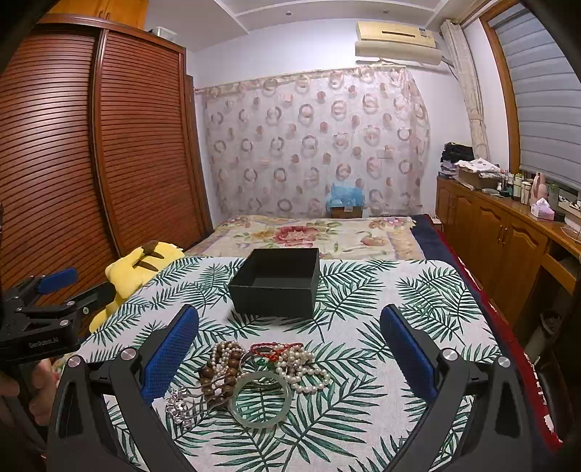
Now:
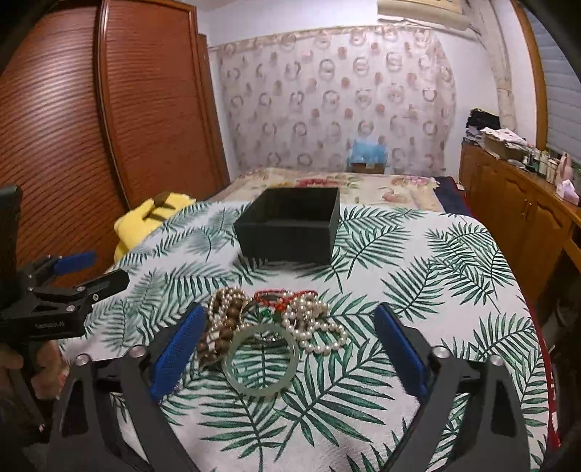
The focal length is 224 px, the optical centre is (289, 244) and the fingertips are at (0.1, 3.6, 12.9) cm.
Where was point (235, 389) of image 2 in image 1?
[241, 424]
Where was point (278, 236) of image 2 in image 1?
[267, 297]
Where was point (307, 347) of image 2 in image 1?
[297, 388]
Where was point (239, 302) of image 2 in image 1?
[238, 354]
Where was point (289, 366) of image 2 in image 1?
[284, 403]
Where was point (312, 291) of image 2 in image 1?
[298, 343]
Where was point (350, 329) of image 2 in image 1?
[332, 372]
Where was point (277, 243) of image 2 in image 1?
[266, 303]
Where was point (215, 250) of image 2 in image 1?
[209, 305]
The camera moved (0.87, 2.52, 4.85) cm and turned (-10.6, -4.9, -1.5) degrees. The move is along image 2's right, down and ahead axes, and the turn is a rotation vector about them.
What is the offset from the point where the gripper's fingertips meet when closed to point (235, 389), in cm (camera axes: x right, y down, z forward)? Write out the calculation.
Match in image 1: (241, 424)
Lens distortion: too large to triangulate
Depth ≈ 15.8 cm
Right of the camera ≈ -4.5 cm
Down from the camera ≈ 12.3 cm
Offset = (right, down, depth) − fingertips = (-4.5, 12.3, 15.8) − (0.1, 3.6, 12.9) = (-4.6, 8.7, 2.9) cm
Is that point where the fingertips would close? no
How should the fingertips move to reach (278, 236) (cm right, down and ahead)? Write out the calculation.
Match in image 1: (267, 297)
Lens distortion: small
With the camera's turn undone = (267, 297) rotated by (10.6, 4.9, 1.5) degrees = (286, 254)
Parallax in y = 254 − 236 = 18 px
Pixels from centre = 254 − 244 = 10 px
Depth = (focal length × move down − pixels from centre × move ahead) ÷ parallax = (224 × 2.52 − 10 × 4.85) ÷ 18 = (564.48 − 48.5) ÷ 18 = 515.98 ÷ 18 = 28.7 cm
Right of the camera = (x − centre x) × depth ÷ focal length = (278 − 289) × 28.7 ÷ 224 = -1.4 cm
Down from the camera = (y − centre y) × depth ÷ focal length = (236 − 244) × 28.7 ÷ 224 = -1.0 cm
Offset = (right, down, depth) − fingertips = (-1.4, -1.0, 28.7) − (0.1, 3.6, 12.9) = (-1.5, -4.6, 15.8) cm
Is that point where the fingertips would close? no
